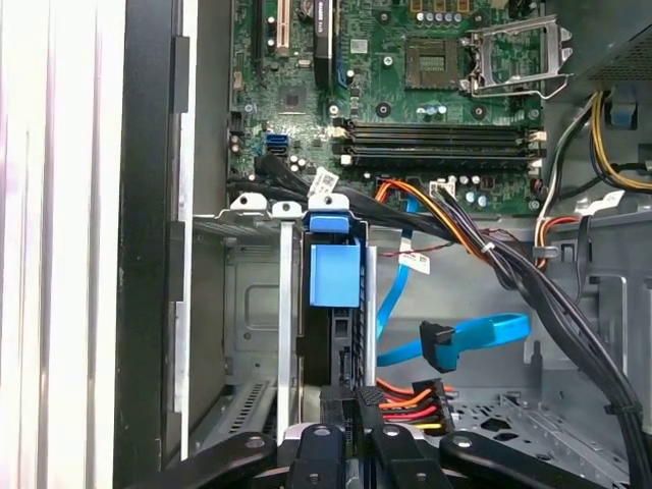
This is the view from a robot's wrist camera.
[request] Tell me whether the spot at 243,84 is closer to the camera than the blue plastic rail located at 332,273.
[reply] No
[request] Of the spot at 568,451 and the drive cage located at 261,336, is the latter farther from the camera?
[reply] Yes
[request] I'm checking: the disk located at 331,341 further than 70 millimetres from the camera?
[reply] Yes
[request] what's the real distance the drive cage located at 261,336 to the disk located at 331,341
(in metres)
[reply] 0.160 metres
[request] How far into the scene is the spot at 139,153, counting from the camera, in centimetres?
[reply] 15.7 centimetres
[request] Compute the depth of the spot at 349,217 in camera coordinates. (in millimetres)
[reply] 174 millimetres
